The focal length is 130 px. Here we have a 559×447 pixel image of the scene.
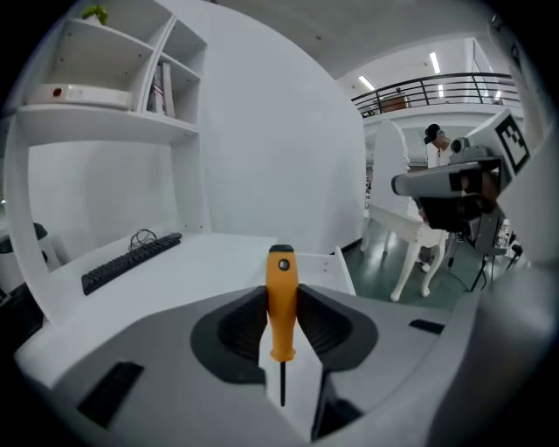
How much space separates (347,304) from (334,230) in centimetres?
155.0

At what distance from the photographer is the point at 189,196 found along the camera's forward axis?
1.875ft

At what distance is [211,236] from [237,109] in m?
0.843

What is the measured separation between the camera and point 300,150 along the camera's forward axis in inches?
40.32

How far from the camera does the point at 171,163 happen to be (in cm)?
53.8

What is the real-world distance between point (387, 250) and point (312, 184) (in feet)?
5.147

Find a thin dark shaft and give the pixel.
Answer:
[283,384]

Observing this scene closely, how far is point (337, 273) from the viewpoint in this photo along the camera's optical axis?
17.24 inches

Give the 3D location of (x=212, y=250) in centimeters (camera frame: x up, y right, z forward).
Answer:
(-9.2, -24.6, 44.8)

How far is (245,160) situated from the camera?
0.827 m

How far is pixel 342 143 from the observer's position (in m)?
1.287

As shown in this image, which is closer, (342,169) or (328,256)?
(328,256)

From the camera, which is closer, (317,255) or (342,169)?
(317,255)

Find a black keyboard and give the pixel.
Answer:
[132, 259]

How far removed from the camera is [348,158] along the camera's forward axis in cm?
139.0

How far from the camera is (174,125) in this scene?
34.7 cm

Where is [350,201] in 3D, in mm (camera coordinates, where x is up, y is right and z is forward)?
(310, 917, 1573)

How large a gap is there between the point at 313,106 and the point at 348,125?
2.116 feet

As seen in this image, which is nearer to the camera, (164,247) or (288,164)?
(164,247)
